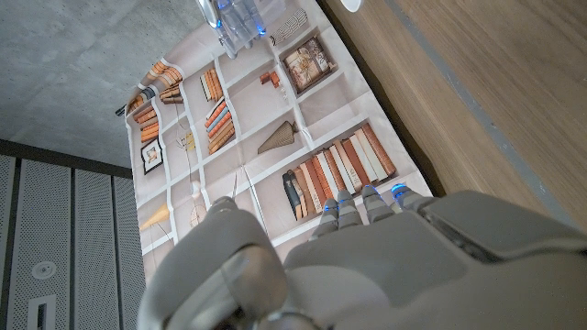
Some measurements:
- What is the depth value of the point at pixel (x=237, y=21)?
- about 30.3 cm
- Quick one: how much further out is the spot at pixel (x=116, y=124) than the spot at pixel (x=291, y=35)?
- about 46.7 cm
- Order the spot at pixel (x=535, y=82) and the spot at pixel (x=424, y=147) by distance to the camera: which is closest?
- the spot at pixel (x=535, y=82)
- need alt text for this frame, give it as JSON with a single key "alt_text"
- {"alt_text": "Wrist camera view of a grey robotic hand in front of a printed sheet showing white shelves with books and ornaments, with a wooden surface to the right and grey perforated panels to the left."}
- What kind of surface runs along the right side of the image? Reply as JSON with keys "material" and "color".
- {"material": "wood", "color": "light brown"}
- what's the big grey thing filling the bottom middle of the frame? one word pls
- Hand
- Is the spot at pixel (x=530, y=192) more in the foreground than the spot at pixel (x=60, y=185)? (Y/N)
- Y
